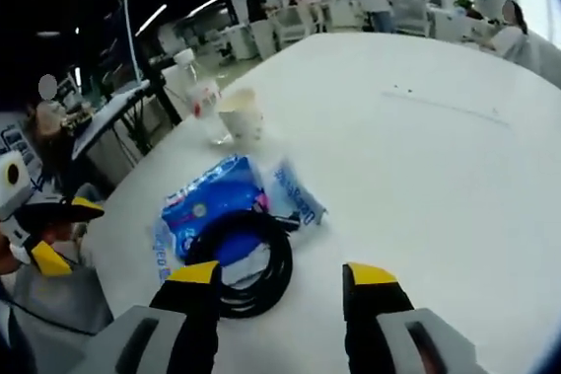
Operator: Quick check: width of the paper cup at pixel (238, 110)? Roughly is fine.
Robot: 54 millimeters.
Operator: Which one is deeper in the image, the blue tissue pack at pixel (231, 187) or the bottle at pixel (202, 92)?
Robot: The bottle.
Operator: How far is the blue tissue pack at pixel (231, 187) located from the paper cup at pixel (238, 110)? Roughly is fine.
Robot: 103 millimeters.
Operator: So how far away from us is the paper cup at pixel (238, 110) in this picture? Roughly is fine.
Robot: 269 millimeters.
